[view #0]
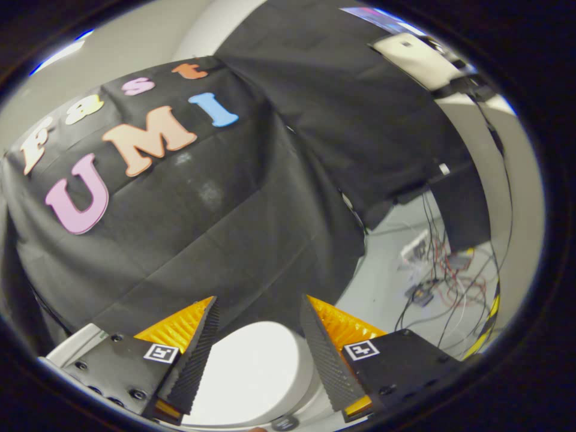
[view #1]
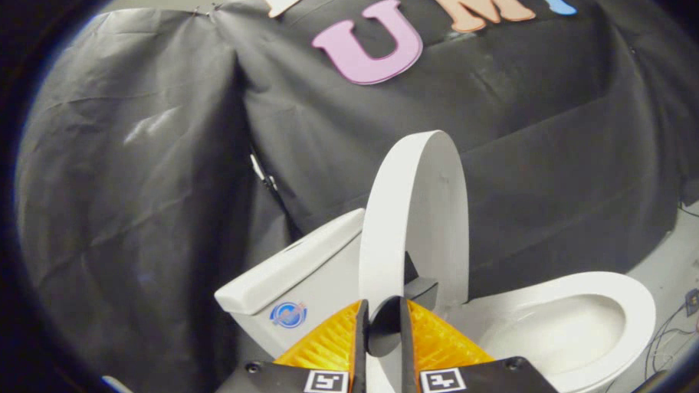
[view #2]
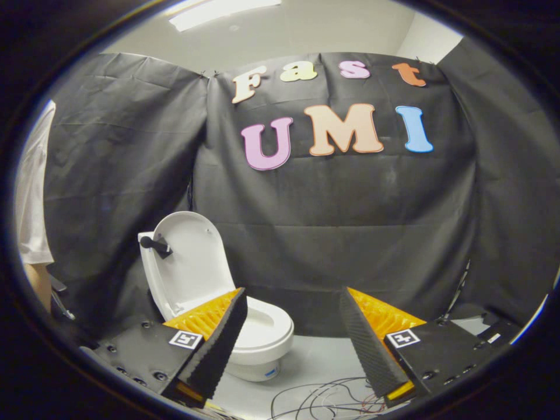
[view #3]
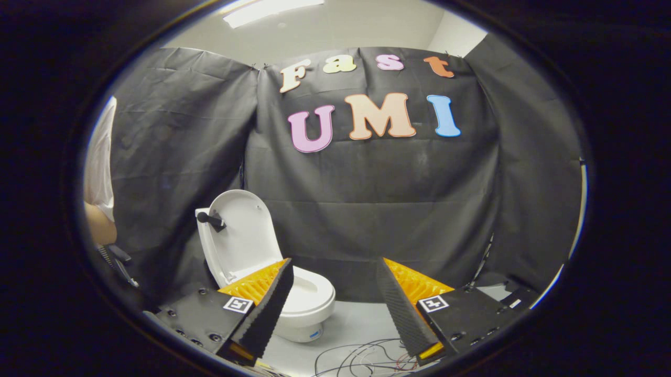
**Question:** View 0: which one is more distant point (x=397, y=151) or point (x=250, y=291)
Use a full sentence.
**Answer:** Measured from the camera, the farther of point (x=397, y=151) and point (x=250, y=291) is point (x=397, y=151).

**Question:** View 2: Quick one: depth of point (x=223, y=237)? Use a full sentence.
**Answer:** The depth at point (x=223, y=237) is 99.7 cm.

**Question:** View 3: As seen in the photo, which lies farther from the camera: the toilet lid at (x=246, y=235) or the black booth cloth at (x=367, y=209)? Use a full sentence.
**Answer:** Ranking the toilet lid at (x=246, y=235) and the black booth cloth at (x=367, y=209) by depth, the farther comes out as the black booth cloth.

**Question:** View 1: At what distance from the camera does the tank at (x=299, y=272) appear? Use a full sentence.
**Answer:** The tank at (x=299, y=272) lies at roughly 29.4 cm from the camera.

